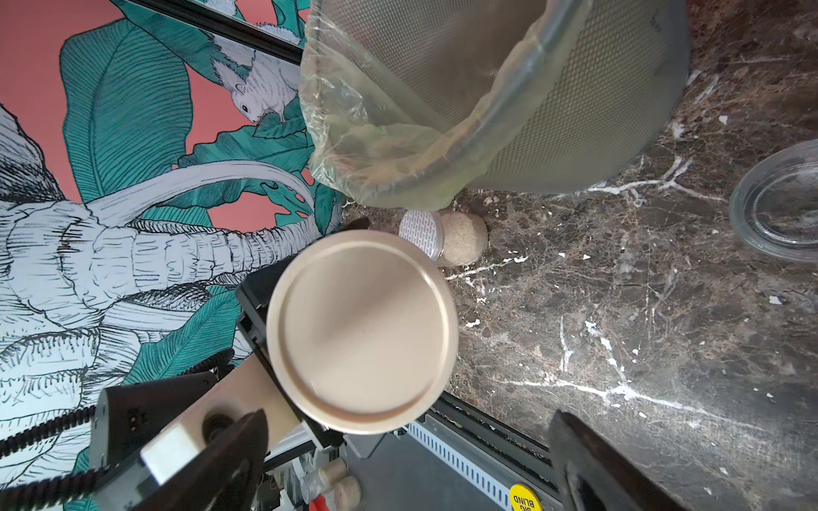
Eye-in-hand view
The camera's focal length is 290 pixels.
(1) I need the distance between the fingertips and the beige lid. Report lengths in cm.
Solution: 4.4
